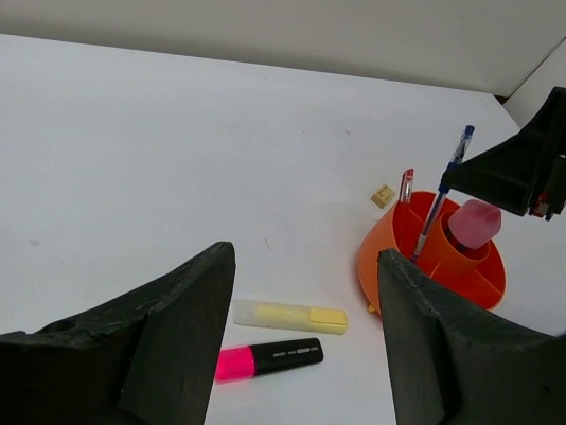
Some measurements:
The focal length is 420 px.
Q1. Compute the distance from the fingertips to the yellow marker @ (250, 313).
A1. 266 mm

Q2. Sideways adjustment for the pink-black marker @ (246, 362)?
A2. 58 mm to the left

Q3. What is the separation between the fingertips and the thin blue pen?
A3. 292 mm

Q4. How far do I need to slide sideways to line up with the orange organizer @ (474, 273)?
A4. 166 mm to the right

Q5. How far does the hand have to reach forward to get level with the pink-black marker @ (246, 362)?
A5. 41 mm

